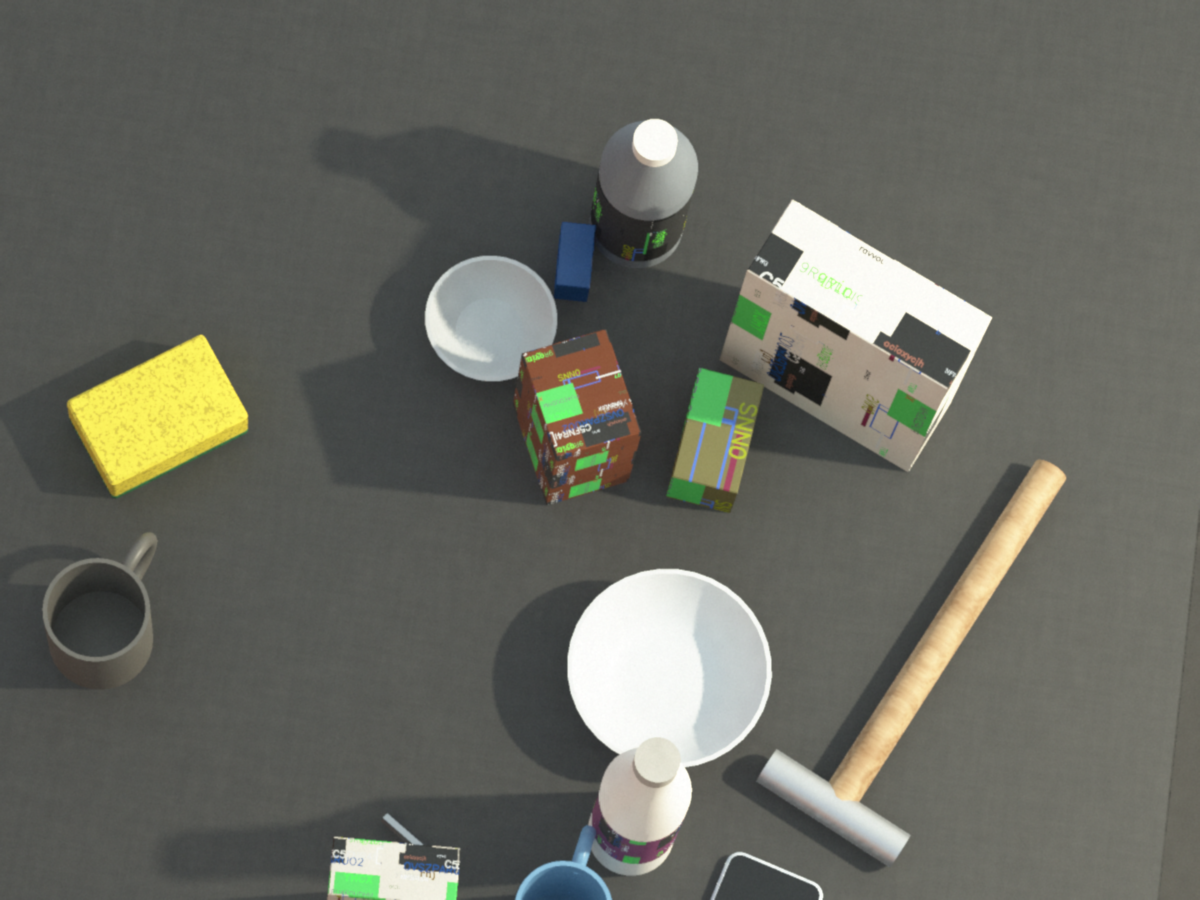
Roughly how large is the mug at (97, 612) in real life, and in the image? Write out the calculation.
True size: about 9.4 cm
Endpoints: (95, 688), (100, 558)
Size in pixels = sqrt((100 - 95)^2 + (688 - 558)^2) = 130 px
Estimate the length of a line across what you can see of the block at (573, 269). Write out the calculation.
True size: about 5.4 cm
Endpoints: (570, 299), (578, 223)
Size in pixels = sqrt((578 - 570)^2 + (299 - 223)^2) = 76 px
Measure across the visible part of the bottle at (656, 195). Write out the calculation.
True size: about 6.7 cm
Endpoints: (596, 184), (690, 202)
Size in pixels = sqrt((690 - 596)^2 + (202 - 184)^2) = 96 px
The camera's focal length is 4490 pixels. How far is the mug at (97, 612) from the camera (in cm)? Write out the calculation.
Depth = focal length * true size / size in pixels = 4490 * 9.4 / 130 = 324.7 cm
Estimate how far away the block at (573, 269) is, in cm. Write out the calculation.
Depth = focal length * true size / size in pixels = 4490 * 5.4 / 76 = 319.0 cm
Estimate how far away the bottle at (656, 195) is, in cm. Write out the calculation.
Depth = focal length * true size / size in pixels = 4490 * 6.7 / 96 = 313.4 cm
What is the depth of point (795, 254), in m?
3.032
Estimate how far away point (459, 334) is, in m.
3.204
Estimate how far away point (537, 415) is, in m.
3.092
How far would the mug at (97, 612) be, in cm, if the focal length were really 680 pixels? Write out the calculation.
Depth = focal length * true size / size in pixels = 680 * 9.4 / 130 = 49.2 cm
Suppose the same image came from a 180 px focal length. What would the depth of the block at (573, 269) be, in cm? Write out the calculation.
Depth = focal length * true size / size in pixels = 180 * 5.4 / 76 = 12.8 cm
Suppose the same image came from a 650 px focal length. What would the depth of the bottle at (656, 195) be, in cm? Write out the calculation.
Depth = focal length * true size / size in pixels = 650 * 6.7 / 96 = 45.4 cm
